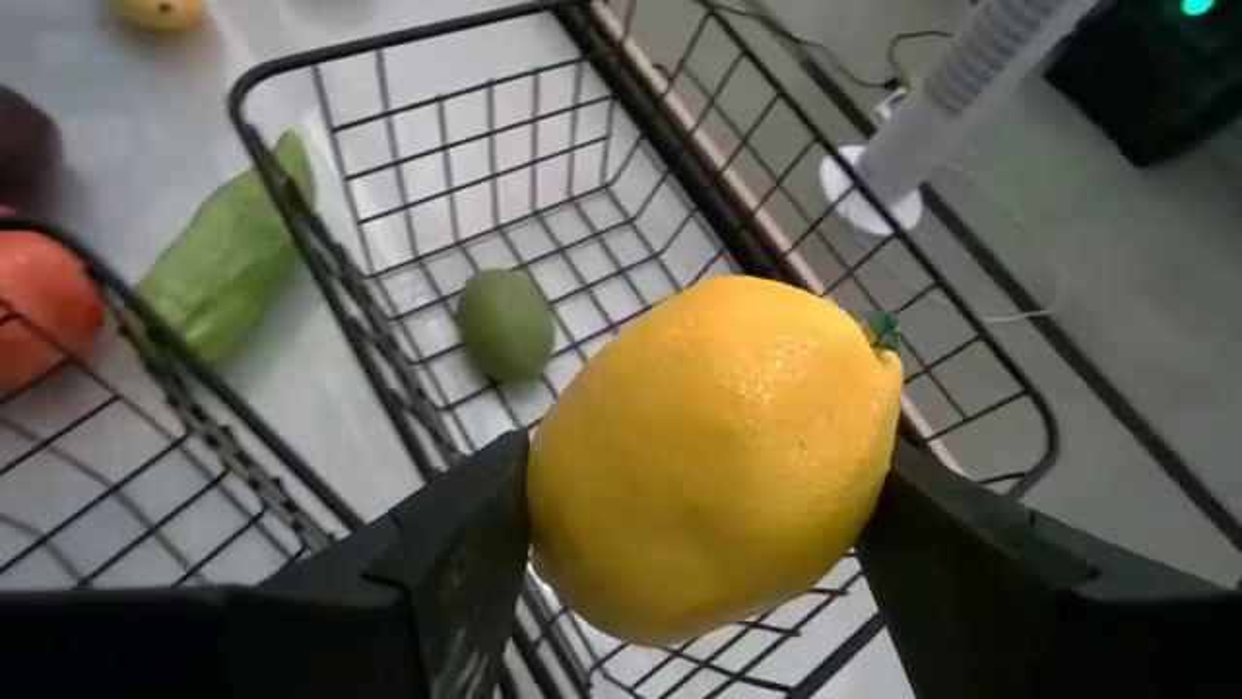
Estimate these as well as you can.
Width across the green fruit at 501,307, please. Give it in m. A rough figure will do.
0.05 meters

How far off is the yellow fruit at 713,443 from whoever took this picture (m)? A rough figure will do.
0.08 meters

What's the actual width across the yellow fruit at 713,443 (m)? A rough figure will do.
0.06 meters

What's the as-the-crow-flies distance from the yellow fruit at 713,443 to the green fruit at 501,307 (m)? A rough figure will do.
0.24 meters

